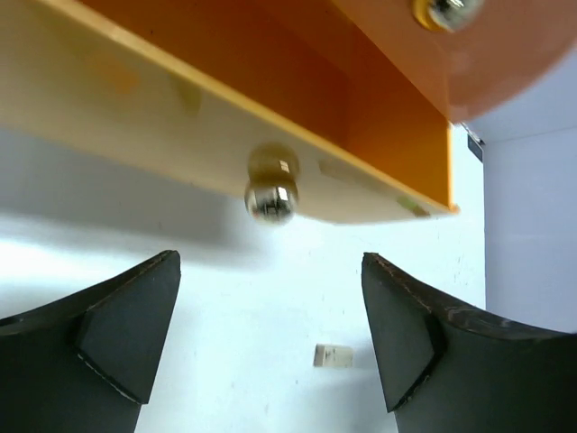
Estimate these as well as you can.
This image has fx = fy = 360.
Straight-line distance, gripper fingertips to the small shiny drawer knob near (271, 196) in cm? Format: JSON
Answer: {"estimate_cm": 3.0}
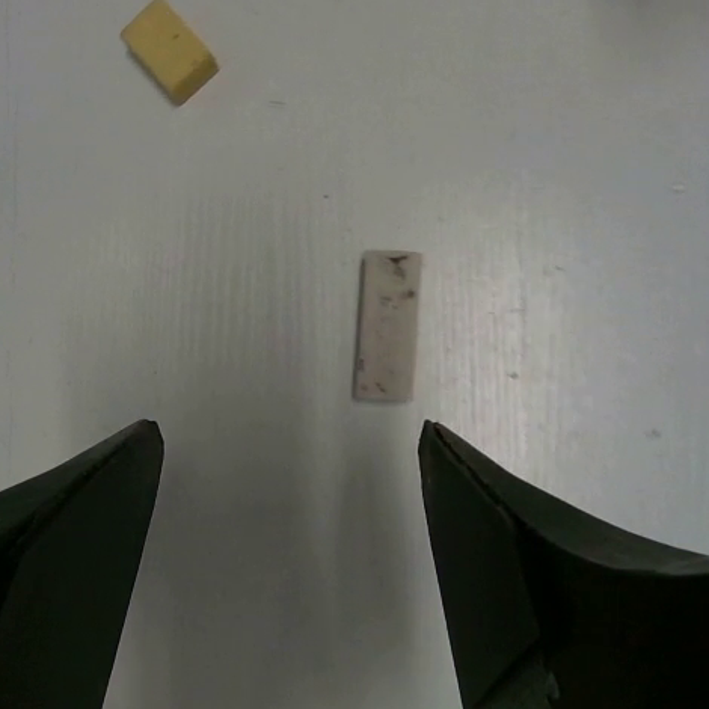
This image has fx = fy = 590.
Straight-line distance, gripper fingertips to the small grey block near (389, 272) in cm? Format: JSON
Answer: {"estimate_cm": 8.9}
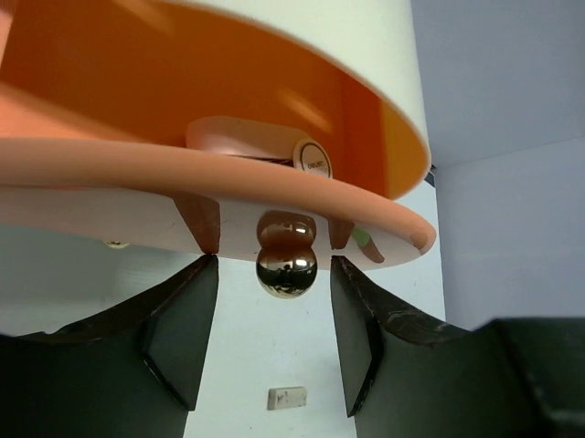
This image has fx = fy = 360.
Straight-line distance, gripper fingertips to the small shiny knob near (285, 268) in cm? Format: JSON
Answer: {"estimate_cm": 2.9}
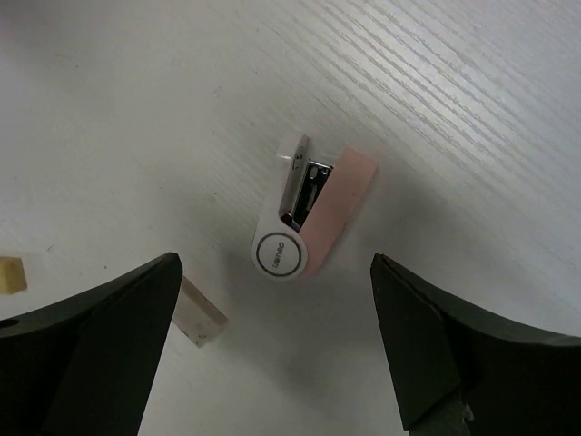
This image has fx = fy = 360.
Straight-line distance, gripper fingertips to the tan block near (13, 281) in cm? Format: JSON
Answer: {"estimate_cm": 19.8}
